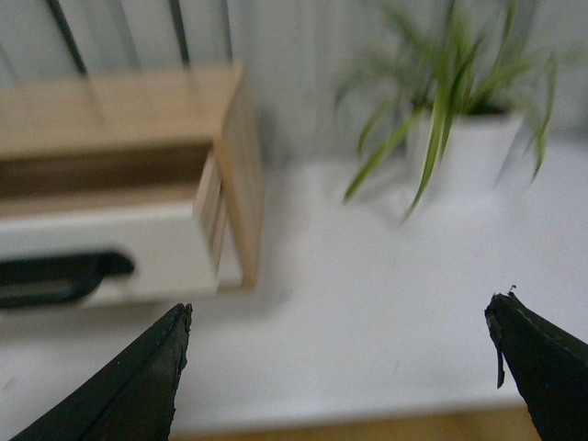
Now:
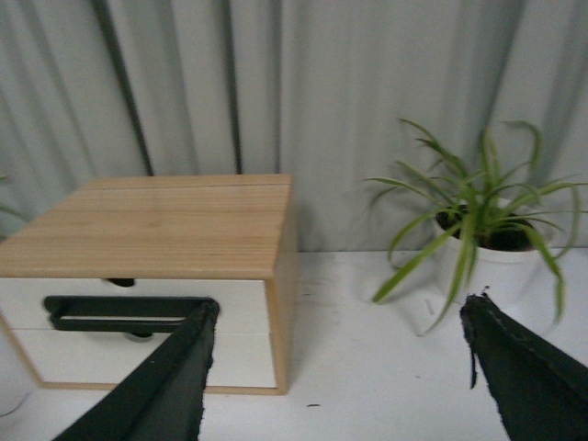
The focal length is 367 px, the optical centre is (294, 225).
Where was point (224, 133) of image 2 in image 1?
[164, 21]
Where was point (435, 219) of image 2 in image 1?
[404, 108]
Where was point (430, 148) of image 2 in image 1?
[395, 29]
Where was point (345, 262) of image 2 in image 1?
[314, 171]
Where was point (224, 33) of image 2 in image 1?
out of view
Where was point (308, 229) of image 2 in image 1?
[271, 138]
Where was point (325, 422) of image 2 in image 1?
[298, 312]
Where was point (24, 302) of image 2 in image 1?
out of view
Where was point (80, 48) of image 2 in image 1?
out of view
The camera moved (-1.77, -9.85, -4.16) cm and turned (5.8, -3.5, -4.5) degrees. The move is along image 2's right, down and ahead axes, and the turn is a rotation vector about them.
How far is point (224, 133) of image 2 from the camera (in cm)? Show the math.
In image 1: (164, 21)
Lens distortion: small
Without the rotation = (164, 21) rotated by (-5.8, 3.5, 4.5) degrees = (208, 62)
Parallax in y = 62 - 133 = -71 px
Pixels from centre = 62 - 225 = -163 px
Depth = (focal length × move down - pixels from centre × move ahead) / parallax = (367 × (-9.85) - (-163) × (-4.16)) / (-71) = (-3614.95 - 678.08) / (-71) = -4293.03 / (-71) = 60.5 cm
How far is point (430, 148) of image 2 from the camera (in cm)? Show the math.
In image 1: (395, 29)
Lens distortion: small
Without the rotation = (395, 29) rotated by (-5.8, 3.5, 4.5) degrees = (428, 80)
Parallax in y = 80 - 148 = -68 px
Pixels from centre = 80 - 225 = -145 px
Depth = (focal length × move down - pixels from centre × move ahead) / parallax = (367 × (-9.85) - (-145) × (-4.16)) / (-68) = (-3614.95 - 603.2) / (-68) = -4218.15 / (-68) = 62.0 cm
